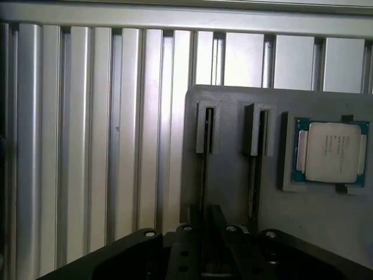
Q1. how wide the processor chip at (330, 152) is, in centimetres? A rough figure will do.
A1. 5 centimetres.

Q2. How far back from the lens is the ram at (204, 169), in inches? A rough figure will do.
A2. 7 inches.

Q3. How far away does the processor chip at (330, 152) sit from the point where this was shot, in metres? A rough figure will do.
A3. 0.16 metres.

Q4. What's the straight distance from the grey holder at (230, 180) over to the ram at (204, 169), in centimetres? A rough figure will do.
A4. 2 centimetres.

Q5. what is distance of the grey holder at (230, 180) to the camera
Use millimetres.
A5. 175 millimetres.

